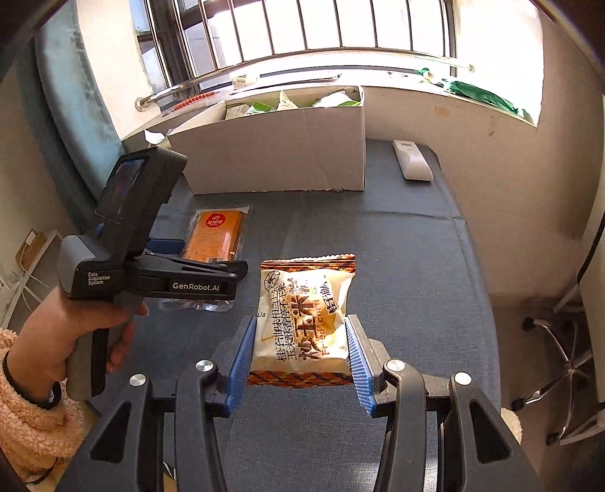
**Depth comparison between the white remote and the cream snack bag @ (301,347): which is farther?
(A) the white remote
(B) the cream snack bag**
(A)

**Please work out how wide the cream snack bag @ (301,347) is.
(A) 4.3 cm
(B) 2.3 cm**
(A)

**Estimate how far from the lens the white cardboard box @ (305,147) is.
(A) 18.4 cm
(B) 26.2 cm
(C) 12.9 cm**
(B)

